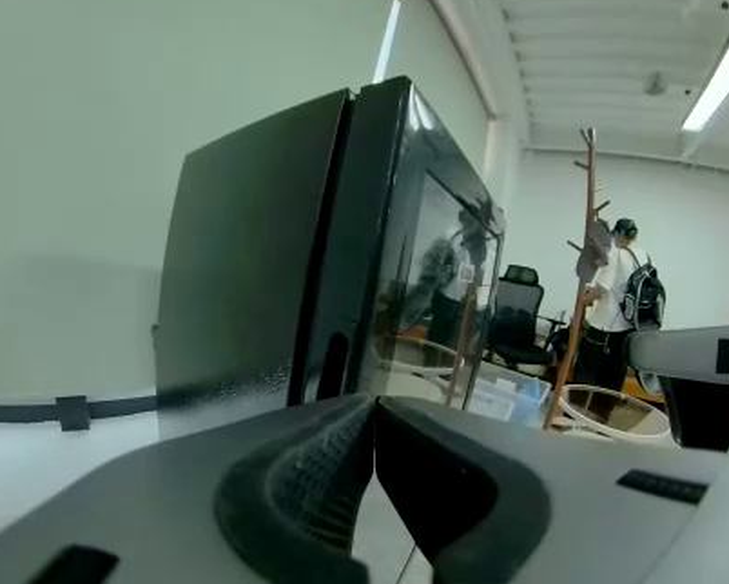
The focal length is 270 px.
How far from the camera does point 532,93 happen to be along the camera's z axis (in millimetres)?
2096

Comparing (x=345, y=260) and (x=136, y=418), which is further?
(x=136, y=418)

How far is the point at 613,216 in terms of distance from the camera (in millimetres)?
2414

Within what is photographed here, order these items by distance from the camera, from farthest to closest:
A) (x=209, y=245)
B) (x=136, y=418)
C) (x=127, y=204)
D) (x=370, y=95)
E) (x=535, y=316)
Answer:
(x=535, y=316) > (x=136, y=418) > (x=127, y=204) > (x=209, y=245) > (x=370, y=95)

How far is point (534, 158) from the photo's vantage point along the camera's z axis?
116.46 inches

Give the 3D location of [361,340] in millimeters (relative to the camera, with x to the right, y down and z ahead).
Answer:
(-2, 27, 154)

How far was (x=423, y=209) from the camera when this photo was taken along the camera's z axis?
17.0 cm

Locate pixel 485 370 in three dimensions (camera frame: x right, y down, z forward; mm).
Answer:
(986, 666, 2131)

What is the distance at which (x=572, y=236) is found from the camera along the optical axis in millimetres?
2718

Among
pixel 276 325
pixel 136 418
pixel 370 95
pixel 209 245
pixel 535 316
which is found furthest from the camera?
pixel 535 316

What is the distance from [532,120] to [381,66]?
2733mm

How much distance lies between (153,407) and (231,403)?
651mm

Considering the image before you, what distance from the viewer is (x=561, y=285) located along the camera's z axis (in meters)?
2.796

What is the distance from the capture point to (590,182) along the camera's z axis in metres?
0.933

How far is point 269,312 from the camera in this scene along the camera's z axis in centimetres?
19.5

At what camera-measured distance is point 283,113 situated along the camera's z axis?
0.193 meters

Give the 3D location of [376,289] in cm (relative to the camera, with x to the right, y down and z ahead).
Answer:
(0.6, -0.1, 15.0)

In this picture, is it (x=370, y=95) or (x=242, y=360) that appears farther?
(x=242, y=360)

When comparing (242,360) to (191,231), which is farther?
(191,231)

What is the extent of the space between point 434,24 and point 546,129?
2.397 m

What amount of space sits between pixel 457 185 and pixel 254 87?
29.28 inches

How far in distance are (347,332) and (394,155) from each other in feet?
0.340

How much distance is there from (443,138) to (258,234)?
6.30 inches
